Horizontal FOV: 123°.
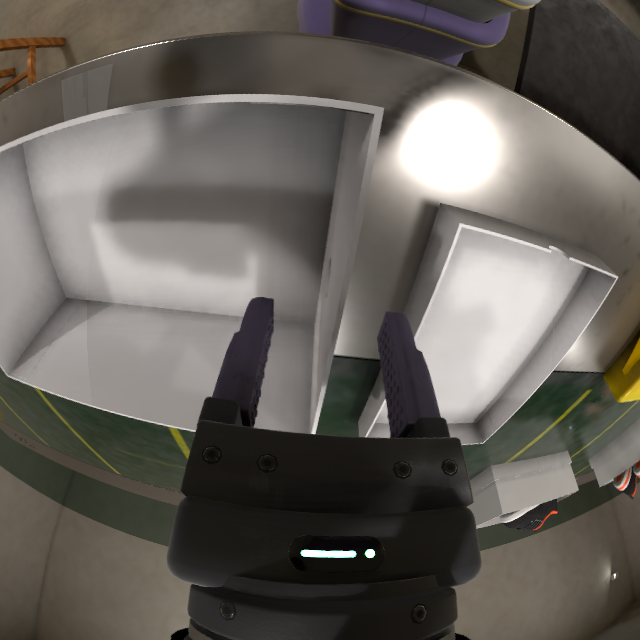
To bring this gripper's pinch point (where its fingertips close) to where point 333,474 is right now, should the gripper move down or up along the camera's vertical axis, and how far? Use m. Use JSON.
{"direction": "down", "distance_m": 0.035}

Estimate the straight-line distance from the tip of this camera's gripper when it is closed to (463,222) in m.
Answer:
0.10

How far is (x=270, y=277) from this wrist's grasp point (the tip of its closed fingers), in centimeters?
10.5

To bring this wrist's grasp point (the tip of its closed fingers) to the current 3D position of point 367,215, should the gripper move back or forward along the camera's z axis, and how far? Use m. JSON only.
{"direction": "forward", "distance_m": 0.059}

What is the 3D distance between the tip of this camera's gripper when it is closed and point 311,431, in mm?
71

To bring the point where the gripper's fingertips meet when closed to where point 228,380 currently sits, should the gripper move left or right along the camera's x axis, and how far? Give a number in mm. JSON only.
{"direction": "left", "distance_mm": 32}

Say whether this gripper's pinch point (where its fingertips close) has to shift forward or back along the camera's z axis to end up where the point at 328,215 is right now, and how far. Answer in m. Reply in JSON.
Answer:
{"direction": "forward", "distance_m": 0.058}

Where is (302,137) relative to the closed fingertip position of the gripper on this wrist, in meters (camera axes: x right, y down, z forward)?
(-0.014, -0.108, 0.024)

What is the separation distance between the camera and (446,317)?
0.24m

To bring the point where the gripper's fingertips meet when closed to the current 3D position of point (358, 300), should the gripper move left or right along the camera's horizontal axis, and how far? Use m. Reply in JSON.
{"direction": "right", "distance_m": 0.027}

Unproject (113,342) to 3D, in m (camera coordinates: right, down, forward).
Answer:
(-0.171, 0.019, 0.204)

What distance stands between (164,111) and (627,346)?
593mm

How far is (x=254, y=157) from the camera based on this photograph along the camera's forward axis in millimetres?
162

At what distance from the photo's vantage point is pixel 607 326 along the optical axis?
0.25 m

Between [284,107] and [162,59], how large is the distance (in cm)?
8.9

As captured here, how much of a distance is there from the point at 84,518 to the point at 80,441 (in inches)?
123.72

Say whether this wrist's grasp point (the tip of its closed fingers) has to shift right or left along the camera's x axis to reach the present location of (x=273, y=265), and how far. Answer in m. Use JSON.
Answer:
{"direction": "left", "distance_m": 0.038}

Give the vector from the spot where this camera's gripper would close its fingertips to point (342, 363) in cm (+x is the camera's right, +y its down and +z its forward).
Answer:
(1.8, 4.3, 15.9)

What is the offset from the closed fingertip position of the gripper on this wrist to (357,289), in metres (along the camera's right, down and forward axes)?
(0.026, -0.023, 0.099)

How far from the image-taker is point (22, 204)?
0.15 m
